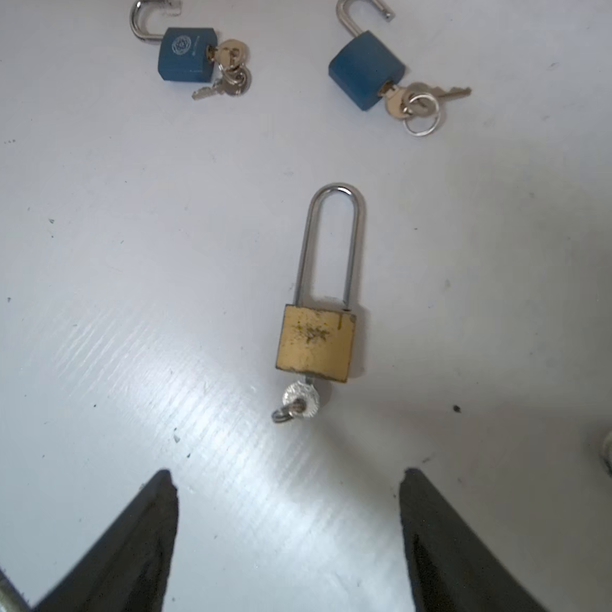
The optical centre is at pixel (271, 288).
Q: What move, in centimeters along the camera axes (x right, y down, z forward), would bring the gripper's fingertips exactly to the shackle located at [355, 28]?
A: (3.2, -16.5, 7.4)
